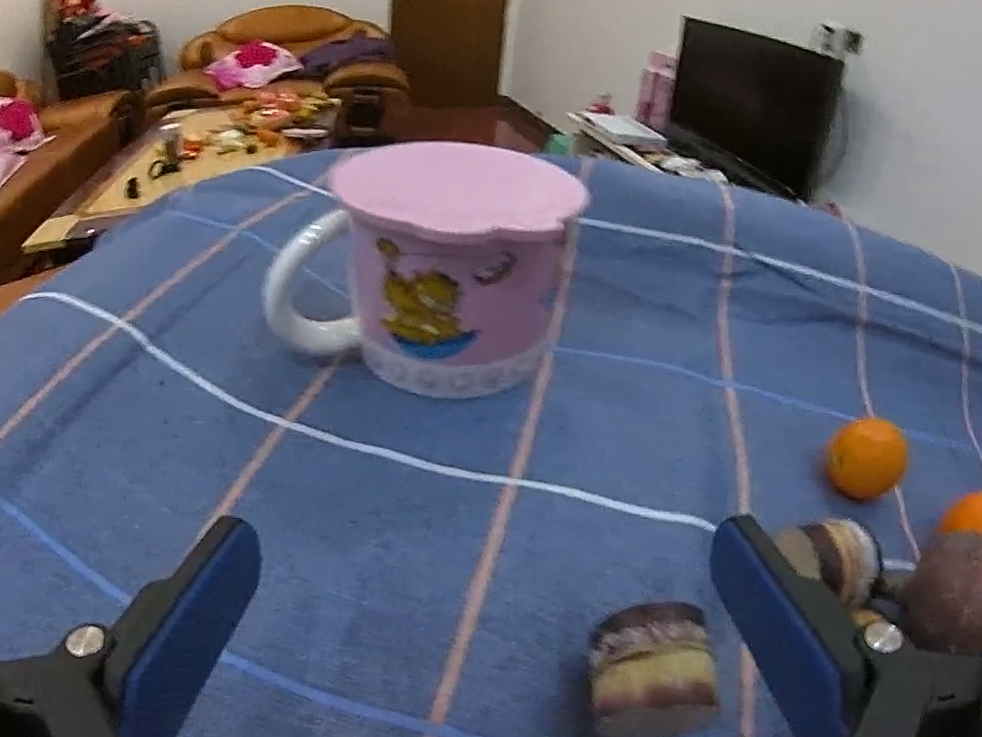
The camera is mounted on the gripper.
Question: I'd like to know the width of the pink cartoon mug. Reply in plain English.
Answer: Probably around 0.098 m.

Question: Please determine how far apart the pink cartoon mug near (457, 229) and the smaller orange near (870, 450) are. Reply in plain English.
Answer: I'd say 0.186 m.

